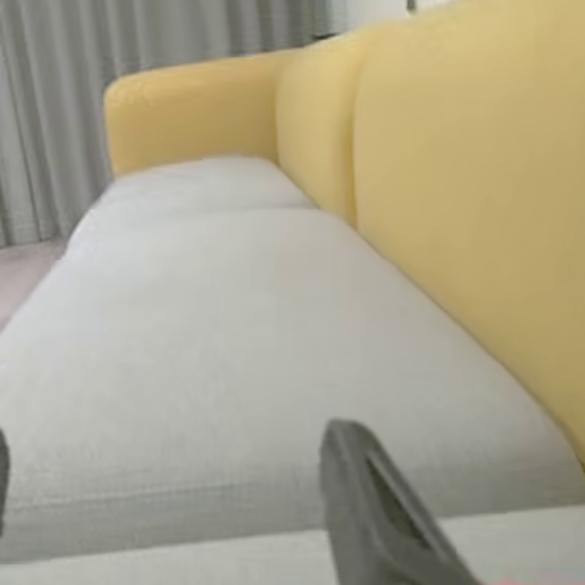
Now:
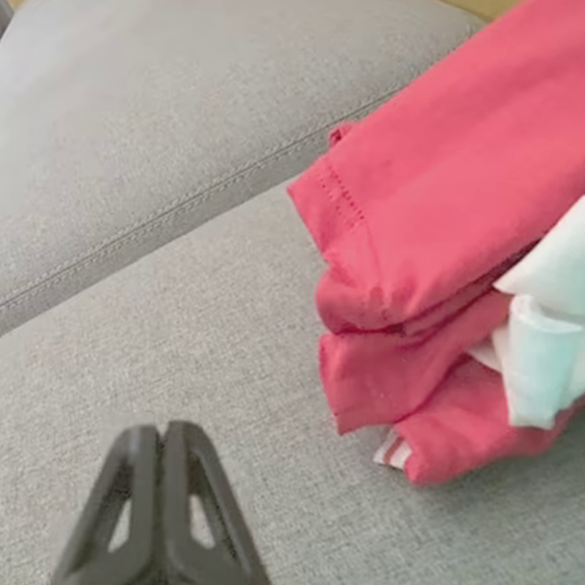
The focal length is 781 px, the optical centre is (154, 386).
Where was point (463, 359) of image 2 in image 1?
out of view
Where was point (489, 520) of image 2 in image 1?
out of view
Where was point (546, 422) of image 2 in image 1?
out of view
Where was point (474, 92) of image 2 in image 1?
out of view
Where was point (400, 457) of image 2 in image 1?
out of view
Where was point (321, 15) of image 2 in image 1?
[409, 352]
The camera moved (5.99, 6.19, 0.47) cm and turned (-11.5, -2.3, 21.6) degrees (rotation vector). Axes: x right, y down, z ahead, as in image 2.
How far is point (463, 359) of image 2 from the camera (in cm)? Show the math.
In image 1: out of view, so can't triangulate
Depth by eye ≈ 19.5 cm
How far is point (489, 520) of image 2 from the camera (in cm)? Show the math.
In image 1: out of view, so can't triangulate
Depth by eye ≈ 17.8 cm
